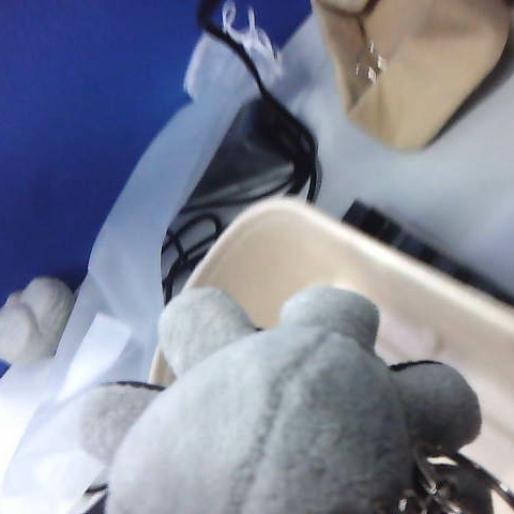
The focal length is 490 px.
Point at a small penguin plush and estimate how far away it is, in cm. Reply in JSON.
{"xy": [285, 418], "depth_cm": 7.2}
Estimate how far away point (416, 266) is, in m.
0.153
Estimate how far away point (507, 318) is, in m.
0.129
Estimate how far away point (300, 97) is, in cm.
37.5
